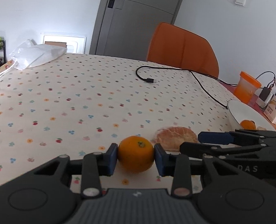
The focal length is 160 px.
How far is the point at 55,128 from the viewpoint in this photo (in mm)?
178

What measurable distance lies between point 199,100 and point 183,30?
583 mm

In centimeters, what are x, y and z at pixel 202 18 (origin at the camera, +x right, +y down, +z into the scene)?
(63.1, -90.8, 119.8)

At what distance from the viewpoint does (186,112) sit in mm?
303

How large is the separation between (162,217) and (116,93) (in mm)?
260

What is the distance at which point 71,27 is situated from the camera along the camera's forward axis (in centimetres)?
131.2

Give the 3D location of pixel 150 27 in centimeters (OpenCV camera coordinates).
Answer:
(15.0, -97.4, 157.6)

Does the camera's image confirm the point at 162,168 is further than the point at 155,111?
No

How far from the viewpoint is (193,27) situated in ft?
4.359

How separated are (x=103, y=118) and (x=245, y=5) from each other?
132.3 cm

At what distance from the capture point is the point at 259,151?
121 millimetres

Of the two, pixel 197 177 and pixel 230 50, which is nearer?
pixel 197 177

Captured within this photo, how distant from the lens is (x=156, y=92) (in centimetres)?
33.8

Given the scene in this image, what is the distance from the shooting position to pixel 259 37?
0.724 metres

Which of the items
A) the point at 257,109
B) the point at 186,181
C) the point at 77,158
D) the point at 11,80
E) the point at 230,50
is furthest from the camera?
the point at 230,50

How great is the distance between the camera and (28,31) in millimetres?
1134

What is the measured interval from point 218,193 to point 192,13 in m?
1.737
